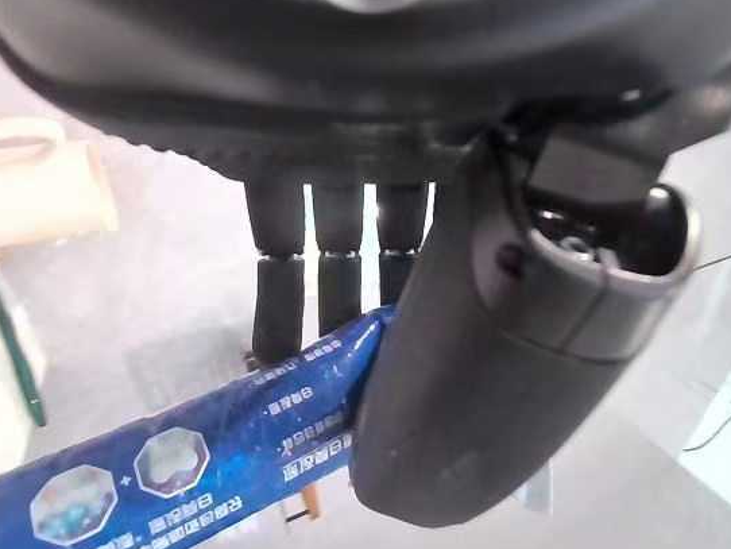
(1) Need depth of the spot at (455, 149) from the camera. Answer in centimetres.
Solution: About 6.0 centimetres
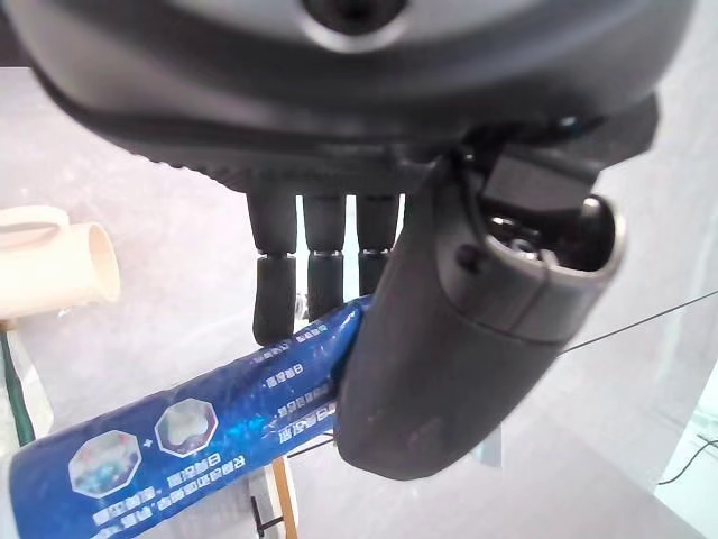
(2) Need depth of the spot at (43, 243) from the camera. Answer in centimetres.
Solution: About 26.0 centimetres
